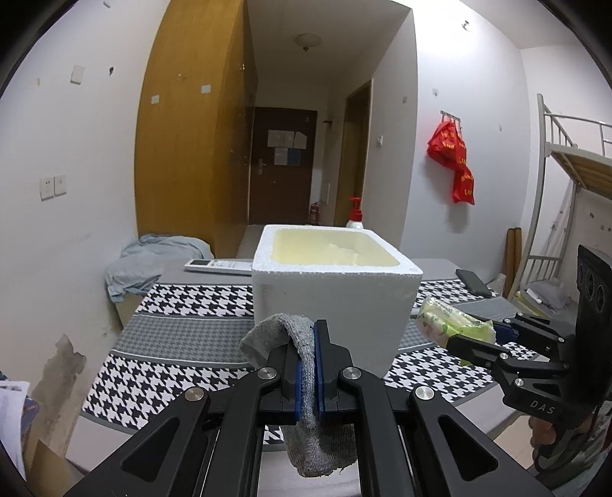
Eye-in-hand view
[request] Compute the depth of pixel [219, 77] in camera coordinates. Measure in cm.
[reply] Approximately 102.6cm
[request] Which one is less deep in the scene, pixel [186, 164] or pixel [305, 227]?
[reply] Pixel [305, 227]
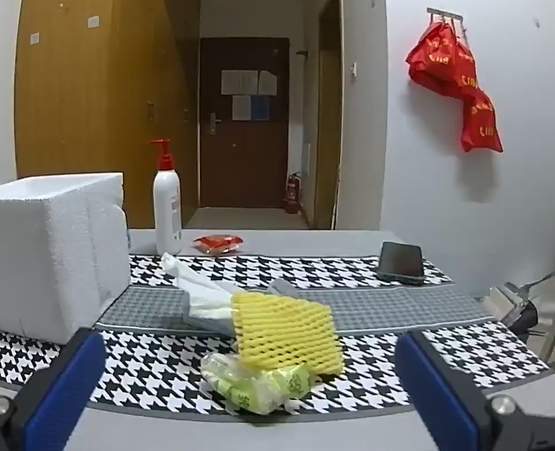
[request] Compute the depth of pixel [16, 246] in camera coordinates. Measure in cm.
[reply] Approximately 27.4cm
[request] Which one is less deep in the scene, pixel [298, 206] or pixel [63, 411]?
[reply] Pixel [63, 411]
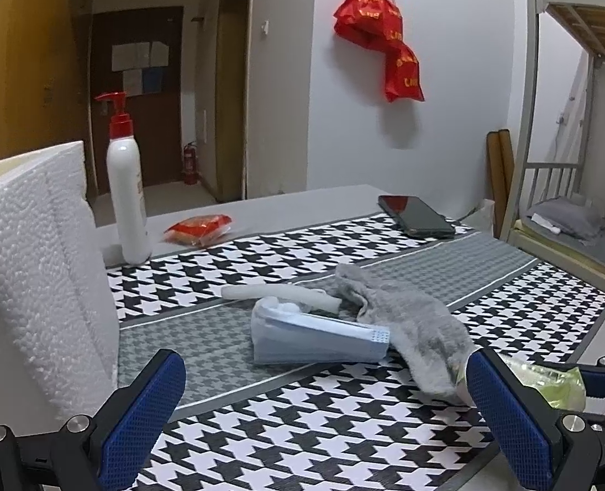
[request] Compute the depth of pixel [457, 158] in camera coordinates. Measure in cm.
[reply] Approximately 189.2cm
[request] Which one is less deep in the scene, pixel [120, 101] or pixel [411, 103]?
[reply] Pixel [120, 101]
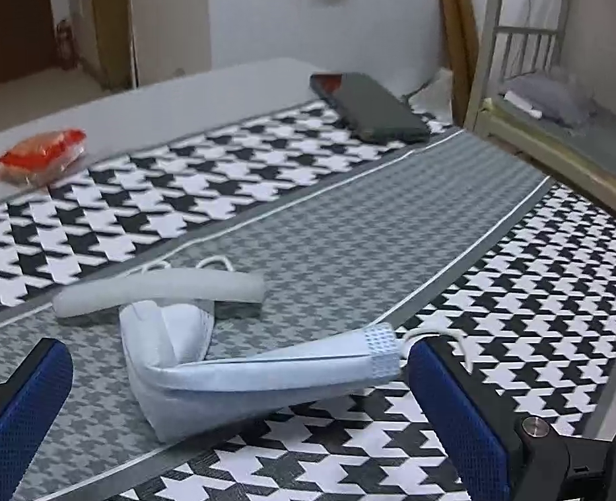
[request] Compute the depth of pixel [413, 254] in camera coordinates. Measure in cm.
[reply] Approximately 24.9cm
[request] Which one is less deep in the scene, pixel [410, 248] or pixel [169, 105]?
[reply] Pixel [410, 248]
